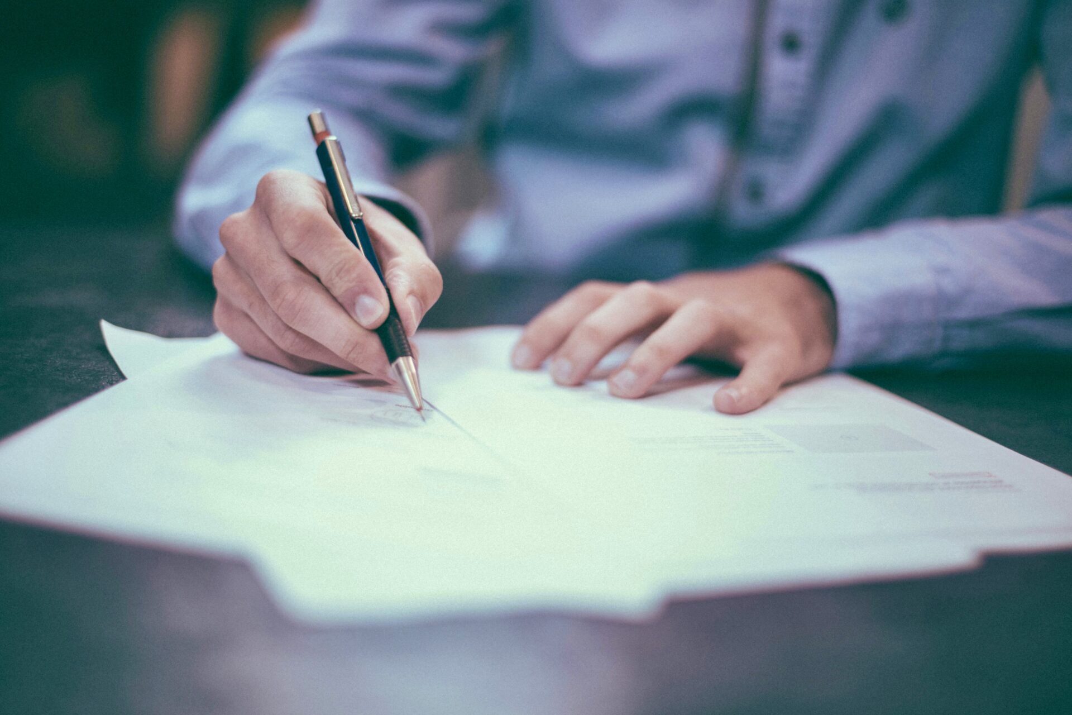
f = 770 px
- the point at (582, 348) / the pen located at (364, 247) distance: 0.100 m
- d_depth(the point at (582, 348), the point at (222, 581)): 0.151 m
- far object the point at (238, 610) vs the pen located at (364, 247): The pen located at (364, 247)
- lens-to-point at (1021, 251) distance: 0.422 m
